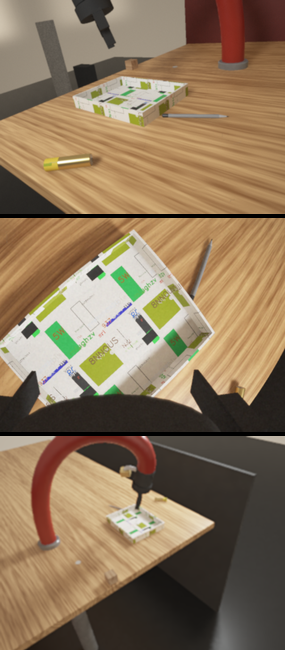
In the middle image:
Query: Depth reading at the surface at 32,351? A rough figure will do.
Result: approx. 0.22 m
Query: Depth to the surface at 131,355, please. A rough figure will do.
Result: approx. 0.26 m
Query: depth from camera for the surface at 187,225
A rough figure will do.
Result: approx. 0.30 m
Query: Checking: how far is the surface at 41,220 from my camera right now? A rough figure will do.
Result: approx. 0.23 m
Query: Give me the direct distance from the pen at 201,271 to the tray at 109,328. A rough figure will do.
Result: approx. 0.16 m
Query: Find the depth of the tray at 109,328. A rough figure will do.
Result: approx. 0.25 m
Query: From the camera's point of view, is the pen at 201,271 more than 0.71 m away?
Result: no
Query: What's the depth of the surface at 25,376 in this frame? A rough figure will do.
Result: approx. 0.20 m
